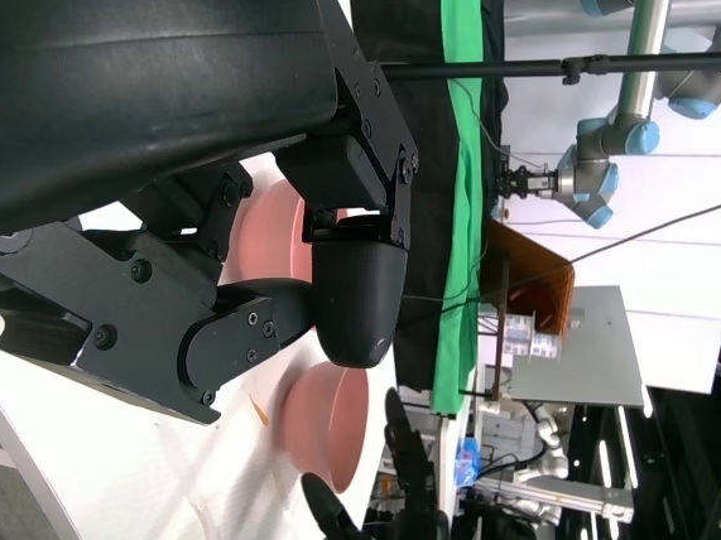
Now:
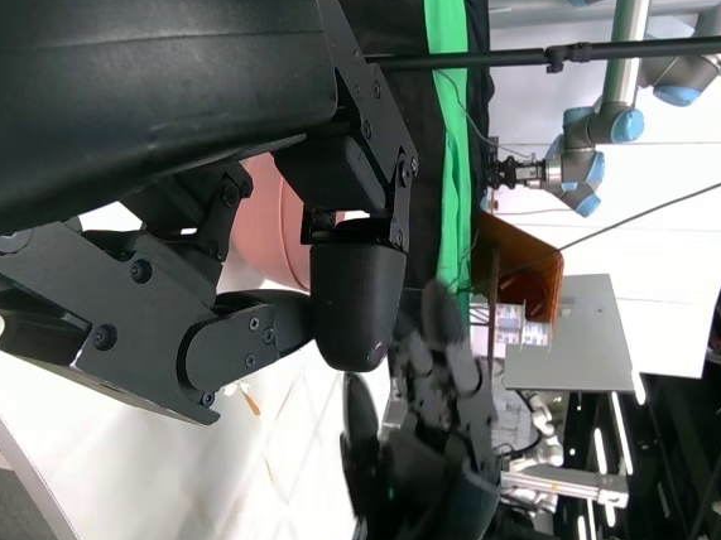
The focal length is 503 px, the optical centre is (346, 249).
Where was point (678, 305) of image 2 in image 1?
[689, 320]
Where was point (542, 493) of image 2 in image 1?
[545, 506]
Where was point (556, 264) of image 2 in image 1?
[567, 276]
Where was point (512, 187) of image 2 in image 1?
[523, 196]
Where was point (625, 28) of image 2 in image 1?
[642, 39]
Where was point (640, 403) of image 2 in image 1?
[647, 416]
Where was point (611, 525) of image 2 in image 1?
[615, 539]
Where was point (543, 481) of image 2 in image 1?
[547, 493]
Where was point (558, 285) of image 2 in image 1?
[569, 297]
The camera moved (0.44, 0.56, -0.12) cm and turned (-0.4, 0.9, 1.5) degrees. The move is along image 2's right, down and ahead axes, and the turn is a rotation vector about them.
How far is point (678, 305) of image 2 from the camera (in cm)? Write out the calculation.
In image 1: (689, 320)
Lens distortion: small
With the camera's turn undone = (689, 320) rotated by (0.4, -0.9, -1.5) degrees = (679, 307)
Shift in y = 307 − 305 = 2 px, too small to triangulate
Estimated depth ≈ 223.5 cm
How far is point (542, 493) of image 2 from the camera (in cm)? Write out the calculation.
In image 1: (545, 506)
Lens distortion: small
With the camera's turn undone = (545, 506) rotated by (0.4, -0.9, -1.5) degrees = (542, 495)
Shift in y = 495 − 493 = 2 px, too small to triangulate
Estimated depth ≈ 257.1 cm
